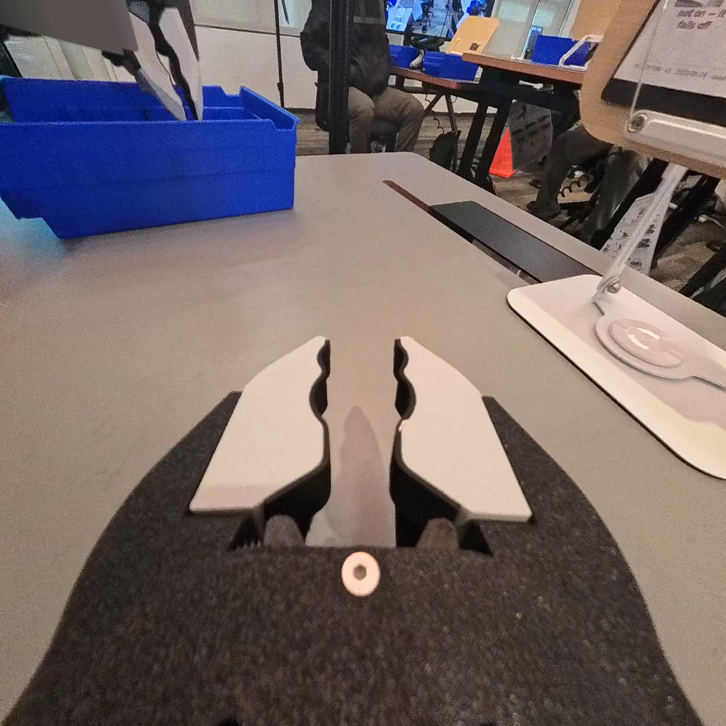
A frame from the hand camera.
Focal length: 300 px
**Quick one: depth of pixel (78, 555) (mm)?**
148 millimetres.

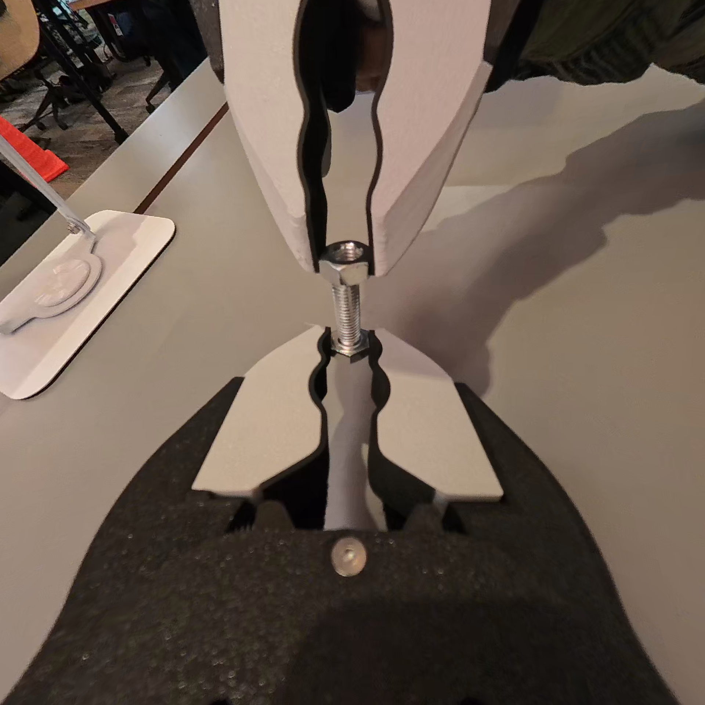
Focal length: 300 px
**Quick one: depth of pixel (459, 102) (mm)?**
70 millimetres.

